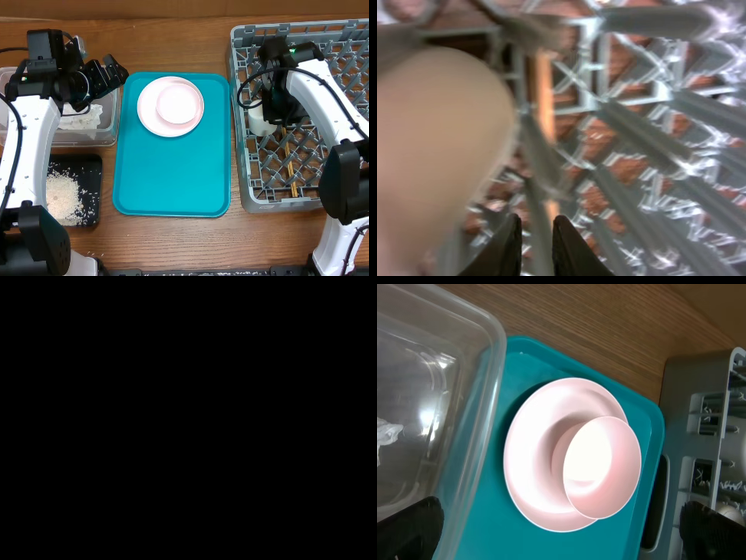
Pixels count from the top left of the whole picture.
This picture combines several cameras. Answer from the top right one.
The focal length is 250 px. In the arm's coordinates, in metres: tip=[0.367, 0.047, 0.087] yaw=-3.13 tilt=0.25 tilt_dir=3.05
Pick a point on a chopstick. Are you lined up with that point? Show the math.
Chopstick: pixel (545, 93)
Going straight down, the gripper lands at: (508, 143)
Gap right in the image ≈ 0.020 m
Gap up in the image ≈ 0.033 m
Image right, in the arm's axes = (cos(yaw), sin(yaw)) = (cos(-3.13), sin(-3.13)) = (-1.000, -0.012)
Image up, in the arm's axes = (-sin(yaw), cos(yaw)) = (0.012, -1.000)
Move = gap right × image right + gap up × image up = 0.020 × (-1.000, -0.012) + 0.033 × (0.012, -1.000) = (-0.020, -0.033) m
Target = tip + move = (0.367, 0.047) + (-0.020, -0.033) = (0.347, 0.014) m
Distance to move = √((-0.020)² + (-0.033)²) = 0.039 m
Lined up (within 0.02 m)? 0.039 ≥ 0.02, so no
